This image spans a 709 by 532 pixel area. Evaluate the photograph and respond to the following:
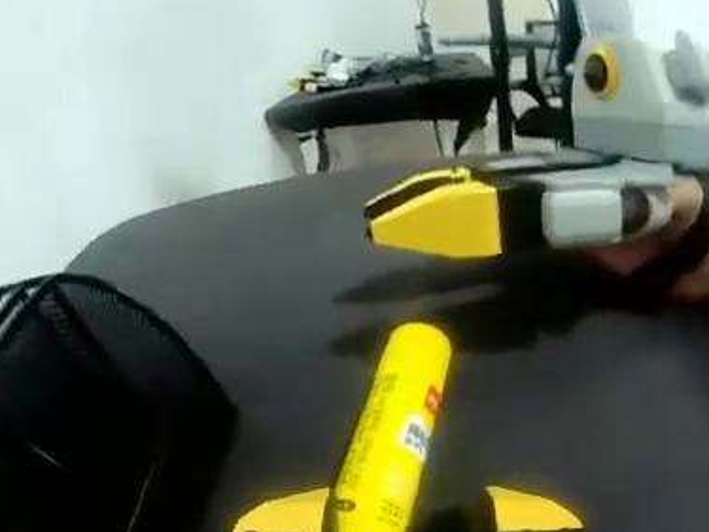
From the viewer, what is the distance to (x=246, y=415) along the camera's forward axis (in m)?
0.191

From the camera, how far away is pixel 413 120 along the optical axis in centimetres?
105.7

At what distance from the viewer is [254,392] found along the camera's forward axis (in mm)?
203

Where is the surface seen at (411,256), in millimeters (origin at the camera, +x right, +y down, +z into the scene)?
(40, -7, 279)

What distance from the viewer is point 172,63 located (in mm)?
705

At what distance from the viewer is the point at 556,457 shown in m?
0.133

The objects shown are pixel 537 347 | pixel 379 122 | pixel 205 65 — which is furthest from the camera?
pixel 379 122

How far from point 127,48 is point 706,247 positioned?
84.0 centimetres

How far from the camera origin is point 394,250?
0.289 m

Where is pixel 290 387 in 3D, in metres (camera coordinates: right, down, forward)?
(-0.035, 0.062, 0.201)

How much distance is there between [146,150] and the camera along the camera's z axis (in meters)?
0.656

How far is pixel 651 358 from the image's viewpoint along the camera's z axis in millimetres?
157

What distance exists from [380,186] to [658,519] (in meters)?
0.360

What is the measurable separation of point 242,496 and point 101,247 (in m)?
0.470

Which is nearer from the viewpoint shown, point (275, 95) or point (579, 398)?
point (579, 398)

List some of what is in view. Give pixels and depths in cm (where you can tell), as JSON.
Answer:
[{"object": "mesh holder", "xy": [50, 466]}, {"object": "yellow glue stick", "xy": [390, 451], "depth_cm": 11.3}]

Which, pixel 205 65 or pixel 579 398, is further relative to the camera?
pixel 205 65

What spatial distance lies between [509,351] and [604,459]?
75mm
